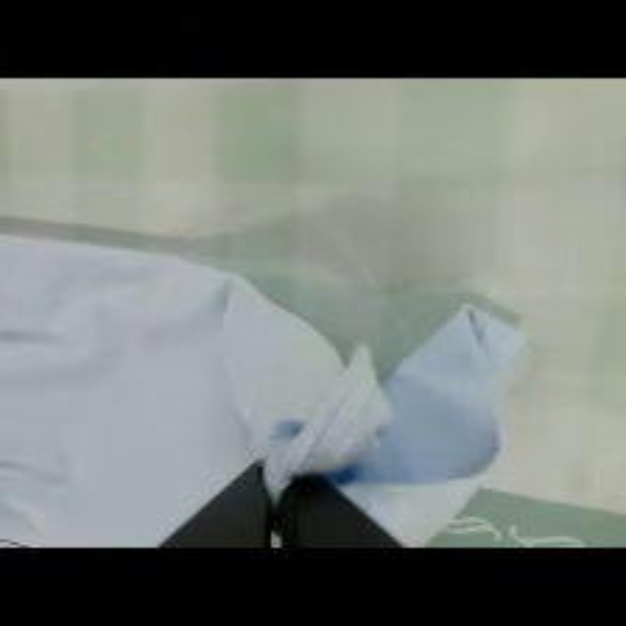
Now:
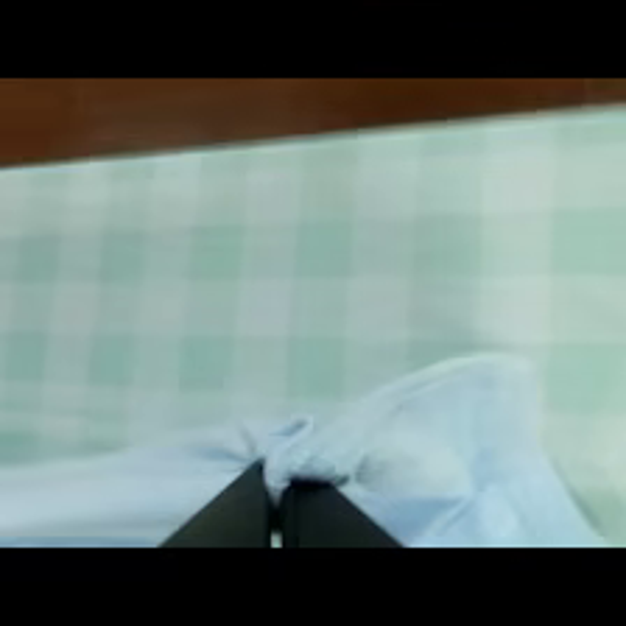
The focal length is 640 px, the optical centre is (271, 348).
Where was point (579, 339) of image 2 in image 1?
out of view
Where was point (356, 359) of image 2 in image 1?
out of view
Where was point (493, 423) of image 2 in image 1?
out of view
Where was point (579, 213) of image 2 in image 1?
out of view
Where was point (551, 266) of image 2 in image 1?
out of view
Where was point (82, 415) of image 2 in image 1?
out of view
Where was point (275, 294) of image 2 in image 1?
out of view
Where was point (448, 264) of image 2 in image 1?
out of view
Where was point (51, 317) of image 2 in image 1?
out of view
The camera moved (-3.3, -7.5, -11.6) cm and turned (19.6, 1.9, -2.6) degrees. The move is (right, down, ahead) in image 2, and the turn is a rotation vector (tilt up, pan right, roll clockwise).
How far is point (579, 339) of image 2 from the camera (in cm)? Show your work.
Match in image 1: out of view, so can't triangulate
Estimated depth ≈ 35.3 cm
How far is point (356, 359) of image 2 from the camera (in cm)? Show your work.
Match in image 1: out of view, so can't triangulate
Estimated depth ≈ 39.9 cm
